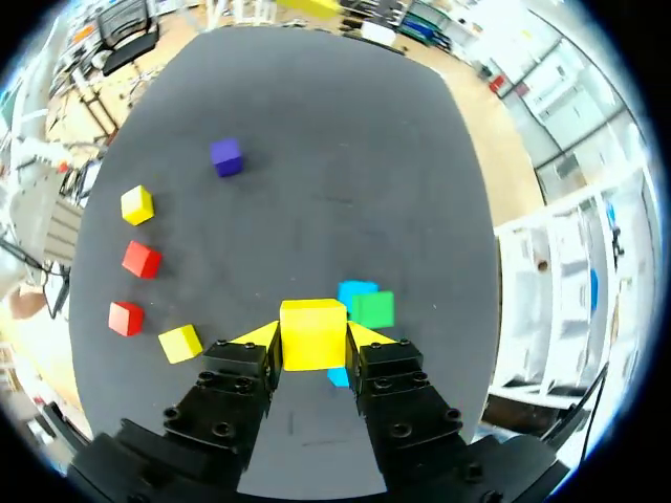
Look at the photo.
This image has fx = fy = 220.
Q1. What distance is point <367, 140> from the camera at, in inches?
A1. Approximately 11.4 in.

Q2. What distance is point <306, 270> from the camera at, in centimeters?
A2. About 23.2 cm from the camera.

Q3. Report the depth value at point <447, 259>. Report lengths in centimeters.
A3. 27.3 cm or so.

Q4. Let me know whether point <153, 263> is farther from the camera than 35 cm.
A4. No

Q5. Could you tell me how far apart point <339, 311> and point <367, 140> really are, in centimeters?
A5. Around 26.9 cm.

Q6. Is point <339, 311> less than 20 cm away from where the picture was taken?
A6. Yes

